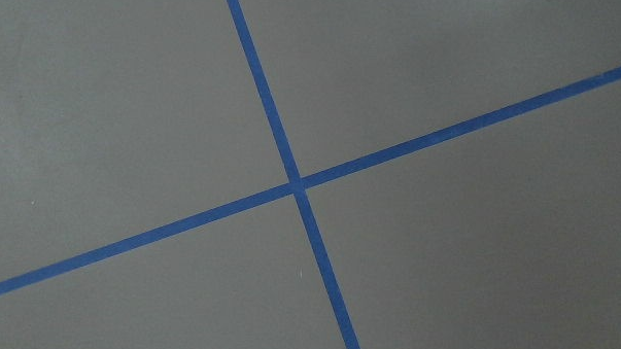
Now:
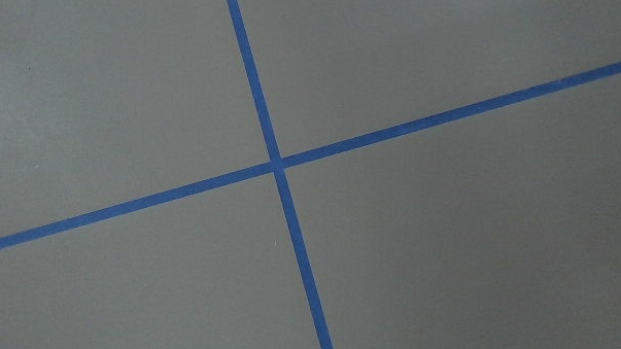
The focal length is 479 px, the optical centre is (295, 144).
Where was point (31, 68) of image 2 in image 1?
[22, 96]
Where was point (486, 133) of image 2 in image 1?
[526, 137]
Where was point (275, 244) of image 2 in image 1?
[301, 274]
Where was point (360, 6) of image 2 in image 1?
[376, 8]
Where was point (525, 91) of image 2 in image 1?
[565, 88]
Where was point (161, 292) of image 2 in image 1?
[176, 336]
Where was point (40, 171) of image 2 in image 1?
[36, 207]
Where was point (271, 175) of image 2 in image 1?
[291, 197]
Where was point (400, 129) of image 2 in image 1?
[430, 138]
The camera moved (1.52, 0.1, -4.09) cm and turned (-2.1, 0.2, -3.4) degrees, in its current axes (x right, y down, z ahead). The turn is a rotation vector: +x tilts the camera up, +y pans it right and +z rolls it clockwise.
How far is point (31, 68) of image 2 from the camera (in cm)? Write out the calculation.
Match in image 1: (22, 96)
Lens distortion: small
Without the rotation = (22, 96) rotated by (2.1, -0.2, 3.4) degrees = (22, 62)
Shift in x = 22 - 31 = -9 px, too small to triangulate
Depth: about 47.0 cm
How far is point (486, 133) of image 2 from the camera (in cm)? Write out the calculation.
Match in image 1: (526, 137)
Lens distortion: small
Without the rotation = (526, 137) rotated by (2.1, -0.2, 3.4) degrees = (525, 133)
Shift in x = 525 - 486 = 39 px
Pixels from centre = 525 - 295 = 230 px
Depth = (focal length * move right - pixels from centre * move ahead) / shift = (479 * 1.52 - 230 * (-4.09)) / 39 = (728.08 - (-940.7)) / 39 = 1668.78 / 39 = 42.8 cm
